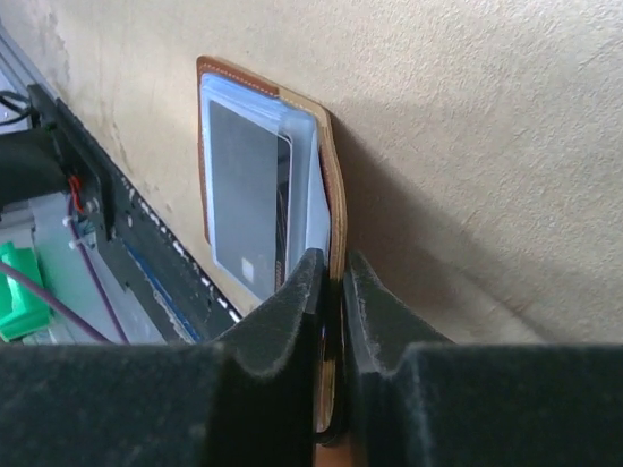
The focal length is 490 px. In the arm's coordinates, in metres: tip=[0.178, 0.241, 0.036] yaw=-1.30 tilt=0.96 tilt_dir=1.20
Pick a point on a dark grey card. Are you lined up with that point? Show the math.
Dark grey card: pixel (245, 197)
Going straight down, the gripper lands at: (398, 228)
Error right in the picture ≈ -0.083 m
Error up in the picture ≈ -0.010 m, after correcting for the viewing angle (in raw pixels, the point is above the landing spot)
Picture right, in the arm's axes = (cos(yaw), sin(yaw)) = (cos(-1.30), sin(-1.30)) = (0.267, -0.964)
Picture up, in the arm's axes = (-sin(yaw), cos(yaw)) = (0.964, 0.267)
Move = error right × picture right + error up × picture up = -0.083 × (0.267, -0.964) + (-0.010) × (0.964, 0.267) = (-0.032, 0.077) m
Target = tip + move = (0.178, 0.241) + (-0.032, 0.077) = (0.146, 0.318) m
Length of the move = √((-0.032)² + 0.077²) = 0.083 m
Lined up (within 0.02 m)? 0.083 ≥ 0.02, so no
